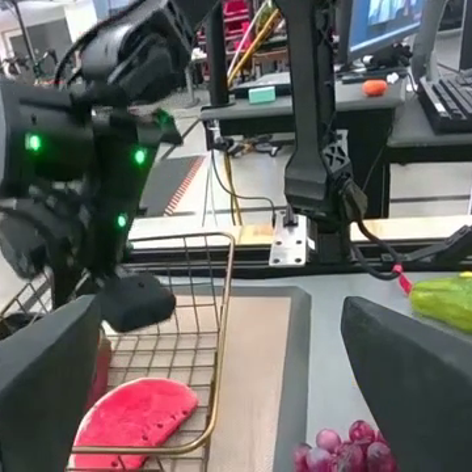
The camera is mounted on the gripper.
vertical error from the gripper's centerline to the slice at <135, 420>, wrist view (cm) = down by 23.2
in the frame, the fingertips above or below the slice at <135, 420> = above
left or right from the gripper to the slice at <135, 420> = left
